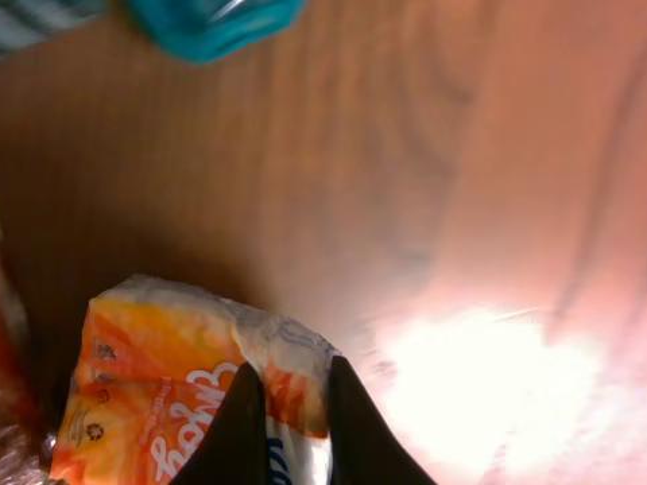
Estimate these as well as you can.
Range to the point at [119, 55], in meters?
approx. 0.117 m
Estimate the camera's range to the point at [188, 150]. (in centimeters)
approx. 12.3 cm
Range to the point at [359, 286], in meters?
approx. 0.138 m
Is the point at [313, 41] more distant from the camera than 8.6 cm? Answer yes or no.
yes
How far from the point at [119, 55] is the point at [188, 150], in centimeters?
approx. 3.2 cm
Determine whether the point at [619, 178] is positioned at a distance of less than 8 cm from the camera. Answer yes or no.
no
